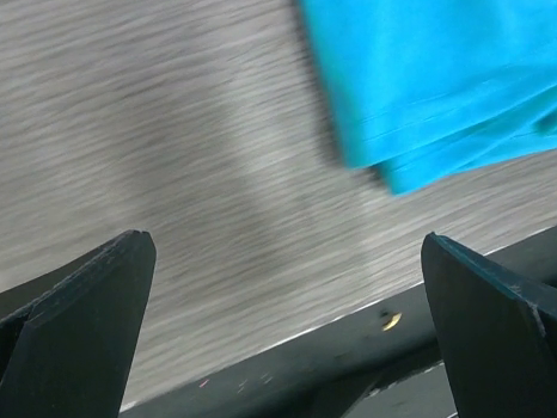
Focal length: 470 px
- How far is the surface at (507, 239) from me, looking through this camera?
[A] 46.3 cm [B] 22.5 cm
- B
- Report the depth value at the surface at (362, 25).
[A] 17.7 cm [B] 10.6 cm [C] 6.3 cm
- A
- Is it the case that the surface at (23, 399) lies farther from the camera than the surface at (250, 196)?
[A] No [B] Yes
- A
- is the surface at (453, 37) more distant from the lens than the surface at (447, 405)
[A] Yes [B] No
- B
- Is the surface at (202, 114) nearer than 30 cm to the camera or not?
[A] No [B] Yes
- B
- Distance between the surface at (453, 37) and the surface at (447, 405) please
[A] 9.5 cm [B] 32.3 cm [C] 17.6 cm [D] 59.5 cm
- C
